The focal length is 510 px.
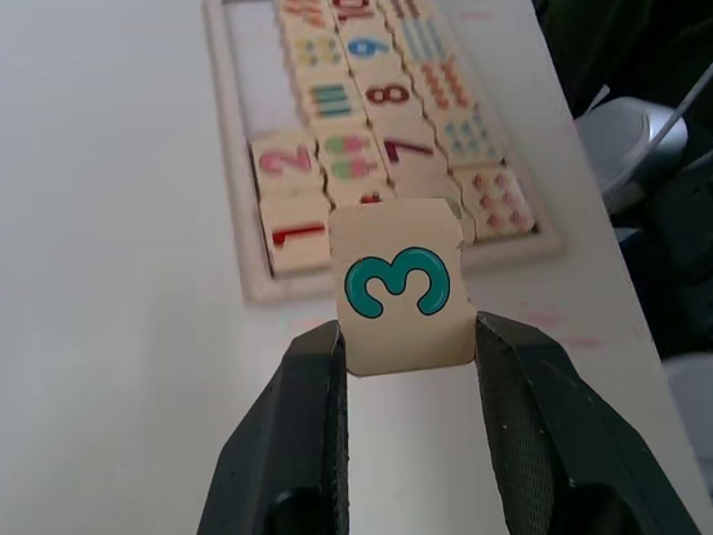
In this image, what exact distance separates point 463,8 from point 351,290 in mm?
269

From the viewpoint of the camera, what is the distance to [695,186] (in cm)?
33.3

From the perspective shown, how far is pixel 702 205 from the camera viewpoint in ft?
1.067

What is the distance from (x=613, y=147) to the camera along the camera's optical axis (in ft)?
1.368

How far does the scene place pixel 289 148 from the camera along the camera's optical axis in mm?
226

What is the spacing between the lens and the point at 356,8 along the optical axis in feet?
0.934

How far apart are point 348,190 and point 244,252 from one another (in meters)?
0.051

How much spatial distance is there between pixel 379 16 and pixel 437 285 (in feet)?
0.766

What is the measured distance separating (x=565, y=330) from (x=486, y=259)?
0.041 meters

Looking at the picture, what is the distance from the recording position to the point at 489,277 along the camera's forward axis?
0.666ft

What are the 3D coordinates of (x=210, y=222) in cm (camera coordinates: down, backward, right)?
(-1.8, -20.6, -5.9)

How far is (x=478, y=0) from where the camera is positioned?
12.13 inches

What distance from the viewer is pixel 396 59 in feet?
0.864

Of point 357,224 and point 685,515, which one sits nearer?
point 685,515

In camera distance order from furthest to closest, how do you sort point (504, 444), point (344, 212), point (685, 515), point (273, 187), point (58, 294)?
point (273, 187) → point (58, 294) → point (344, 212) → point (504, 444) → point (685, 515)

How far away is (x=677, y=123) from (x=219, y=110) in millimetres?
356

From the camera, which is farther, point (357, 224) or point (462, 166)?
point (462, 166)

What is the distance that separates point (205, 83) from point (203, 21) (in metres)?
0.050

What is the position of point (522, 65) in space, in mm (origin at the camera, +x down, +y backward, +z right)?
(-111, -278, 91)

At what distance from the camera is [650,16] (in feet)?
2.406

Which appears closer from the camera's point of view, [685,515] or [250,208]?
[685,515]

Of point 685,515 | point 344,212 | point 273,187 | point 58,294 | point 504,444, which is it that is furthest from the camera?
point 273,187

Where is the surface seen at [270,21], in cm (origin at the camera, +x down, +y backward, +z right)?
(-13.3, -27.6, -4.7)
